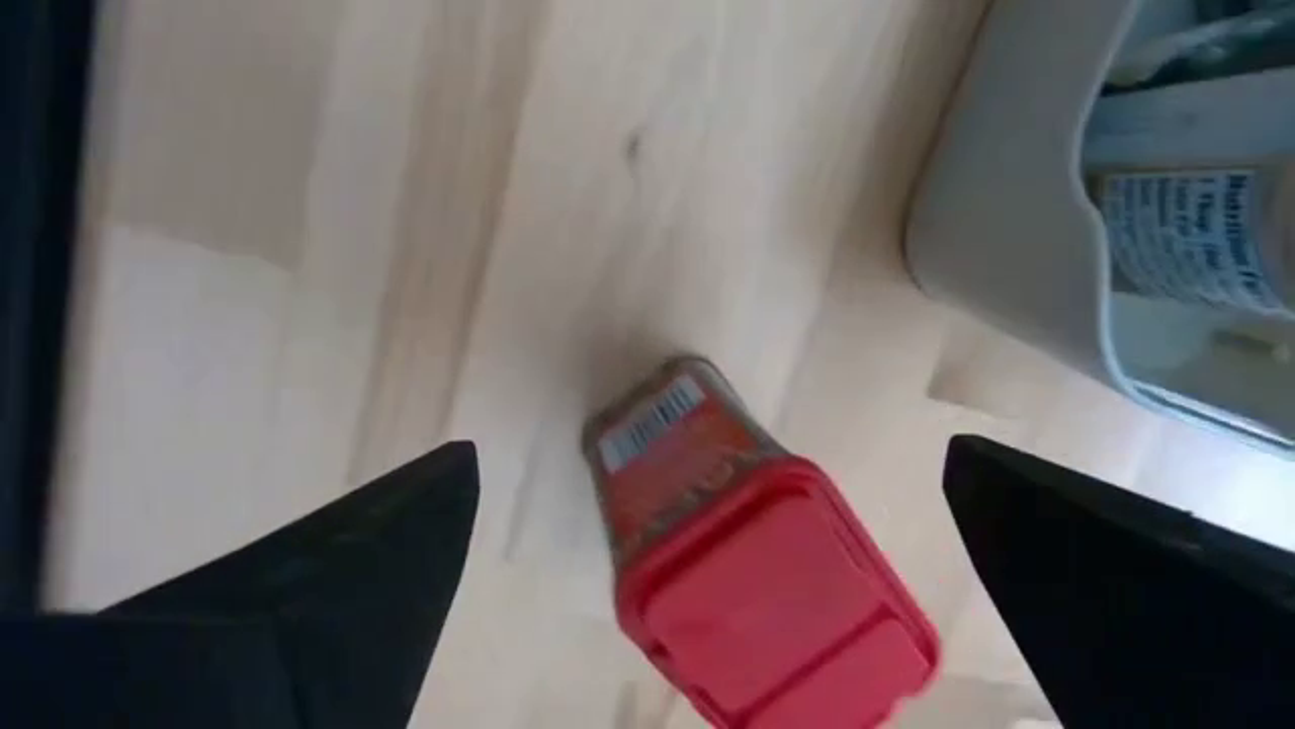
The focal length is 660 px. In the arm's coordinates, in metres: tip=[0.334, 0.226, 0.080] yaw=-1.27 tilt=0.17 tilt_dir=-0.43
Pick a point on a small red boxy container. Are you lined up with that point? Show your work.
Small red boxy container: pixel (749, 557)
Going straight down, the gripper lands at: (649, 363)
Error right in the picture ≈ 0.009 m
Error up in the picture ≈ -0.018 m
Picture right, in the arm's axes = (cos(yaw), sin(yaw)) = (cos(-1.27), sin(-1.27)) = (0.296, -0.955)
Picture up, in the arm's axes = (-sin(yaw), cos(yaw)) = (0.955, 0.296)
Move = error right × picture right + error up × picture up = 0.009 × (0.296, -0.955) + (-0.018) × (0.955, 0.296) = (-0.015, -0.014) m
New position = tip + move = (0.334, 0.226) + (-0.015, -0.014) = (0.319, 0.212) m
Length of the move = √((-0.015)² + (-0.014)²) = 0.021 m
Lined up (within 0.02 m)? 0.021 ≥ 0.02, so no
